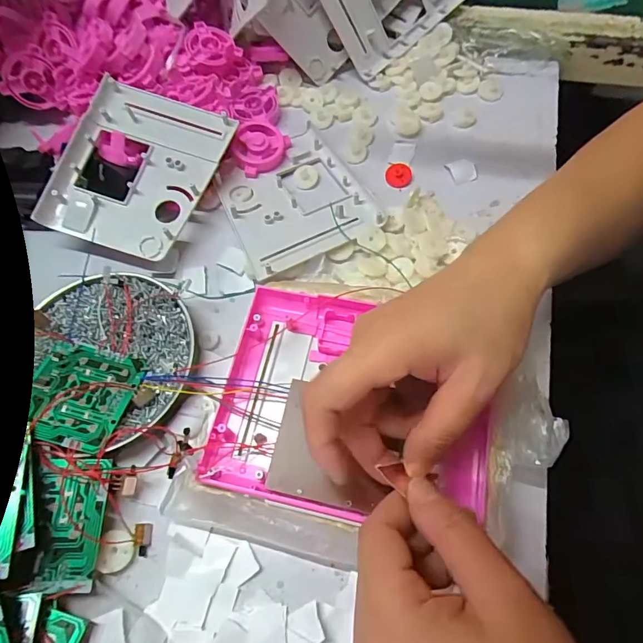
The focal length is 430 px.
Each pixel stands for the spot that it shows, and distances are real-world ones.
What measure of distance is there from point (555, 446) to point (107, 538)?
27.6 cm

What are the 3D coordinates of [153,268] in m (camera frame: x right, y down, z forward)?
(-0.140, -0.044, 0.363)

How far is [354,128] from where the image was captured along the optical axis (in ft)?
1.384

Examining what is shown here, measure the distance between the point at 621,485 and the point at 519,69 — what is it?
40.1 centimetres

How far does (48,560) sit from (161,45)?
45.1 cm

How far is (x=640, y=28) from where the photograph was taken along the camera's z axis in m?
0.439

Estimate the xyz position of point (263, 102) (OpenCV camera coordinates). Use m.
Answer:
(-0.057, -0.218, 0.433)

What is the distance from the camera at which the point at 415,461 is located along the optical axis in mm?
213

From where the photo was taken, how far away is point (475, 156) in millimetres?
398

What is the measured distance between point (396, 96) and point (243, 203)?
19.8 centimetres

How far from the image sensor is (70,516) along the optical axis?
265 mm

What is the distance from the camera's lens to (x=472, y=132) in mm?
412

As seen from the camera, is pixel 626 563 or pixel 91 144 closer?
pixel 626 563

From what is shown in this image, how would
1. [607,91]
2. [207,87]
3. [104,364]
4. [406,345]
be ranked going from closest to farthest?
1. [406,345]
2. [104,364]
3. [207,87]
4. [607,91]

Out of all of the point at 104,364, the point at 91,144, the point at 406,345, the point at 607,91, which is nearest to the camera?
the point at 406,345

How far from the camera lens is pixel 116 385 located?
0.304 metres

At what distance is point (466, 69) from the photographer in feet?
1.437

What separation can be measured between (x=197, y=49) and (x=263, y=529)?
17.20 inches

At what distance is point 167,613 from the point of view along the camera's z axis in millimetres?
257

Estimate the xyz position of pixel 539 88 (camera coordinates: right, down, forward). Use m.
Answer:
(0.217, -0.231, 0.431)

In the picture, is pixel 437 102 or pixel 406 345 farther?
pixel 437 102

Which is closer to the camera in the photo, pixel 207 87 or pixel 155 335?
pixel 155 335

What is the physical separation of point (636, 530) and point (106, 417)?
0.338 m
